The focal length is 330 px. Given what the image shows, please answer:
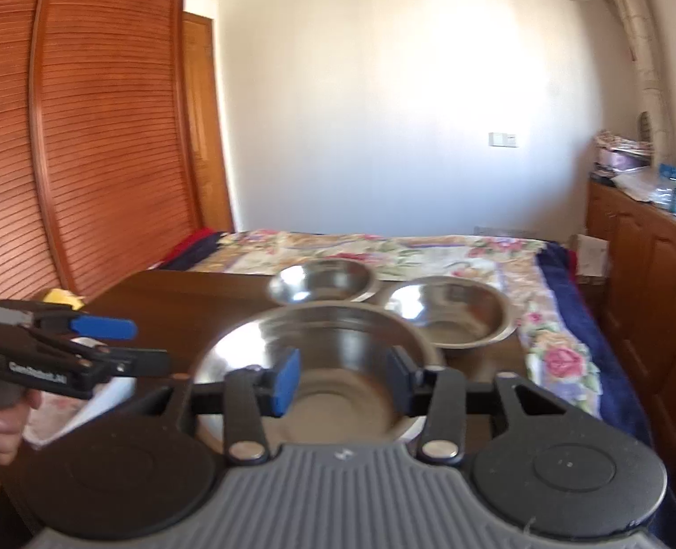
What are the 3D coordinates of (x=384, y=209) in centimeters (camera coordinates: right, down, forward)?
(29.9, -42.5, 209.7)

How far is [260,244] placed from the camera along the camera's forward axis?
143.6 centimetres

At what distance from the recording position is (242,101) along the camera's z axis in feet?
6.80

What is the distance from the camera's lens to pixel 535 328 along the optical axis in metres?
0.73

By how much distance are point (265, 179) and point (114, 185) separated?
1.40 m

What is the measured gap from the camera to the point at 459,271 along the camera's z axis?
106.4 cm

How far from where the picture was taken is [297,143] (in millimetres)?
2089

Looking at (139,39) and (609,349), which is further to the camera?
(139,39)

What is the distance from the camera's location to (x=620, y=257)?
118.9 cm

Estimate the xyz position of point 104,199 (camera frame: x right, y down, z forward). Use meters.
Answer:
(-0.816, -0.265, 0.915)

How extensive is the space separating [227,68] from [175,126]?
1.21m

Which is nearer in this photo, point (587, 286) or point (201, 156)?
point (587, 286)

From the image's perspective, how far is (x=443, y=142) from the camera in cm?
180.5

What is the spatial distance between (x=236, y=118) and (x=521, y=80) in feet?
6.38

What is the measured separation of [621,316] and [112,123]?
2341 millimetres

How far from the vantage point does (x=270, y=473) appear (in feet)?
0.17

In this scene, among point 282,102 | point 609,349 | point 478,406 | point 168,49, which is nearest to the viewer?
point 478,406
